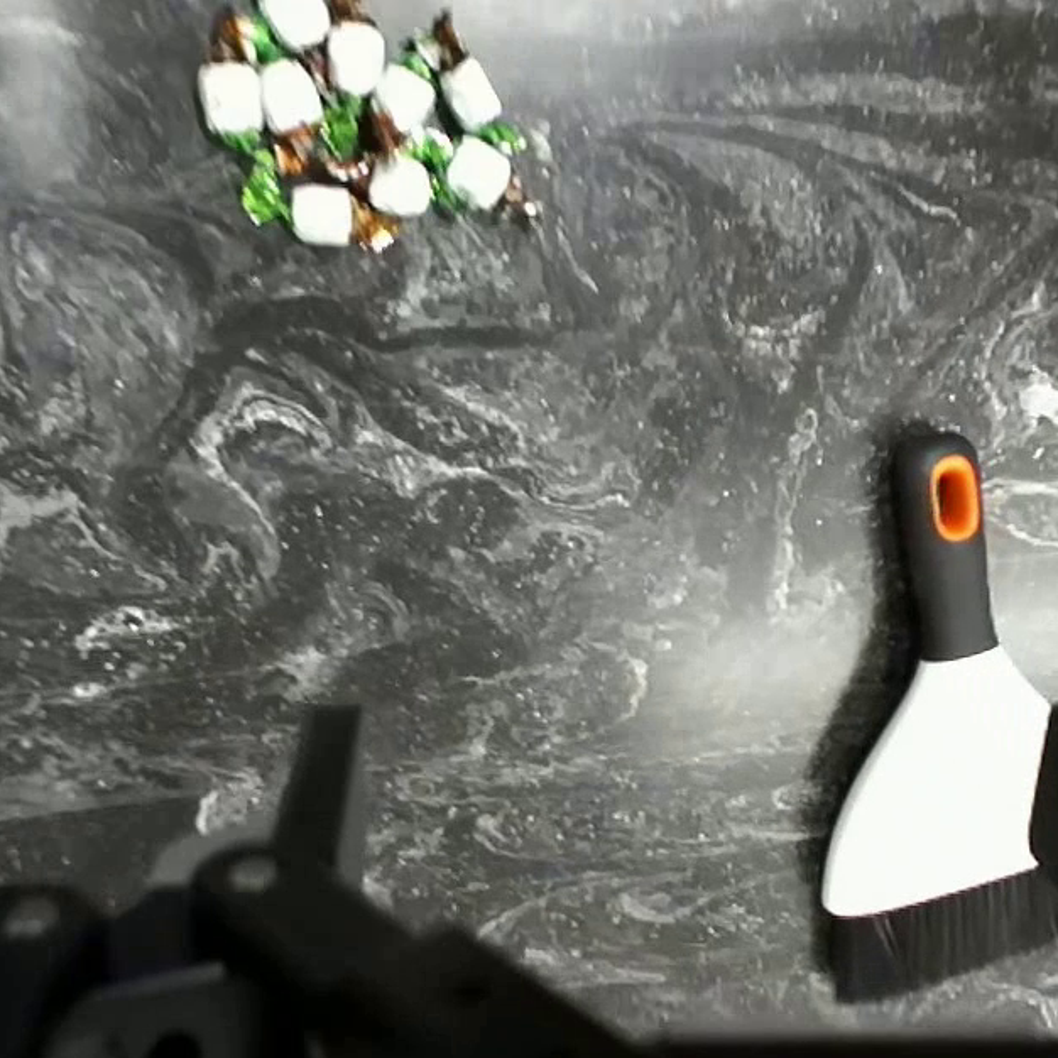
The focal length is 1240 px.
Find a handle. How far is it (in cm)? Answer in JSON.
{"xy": [937, 458], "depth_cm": 54.1}
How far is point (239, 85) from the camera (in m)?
0.450
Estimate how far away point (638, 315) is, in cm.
51.8
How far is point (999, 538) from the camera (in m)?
0.591
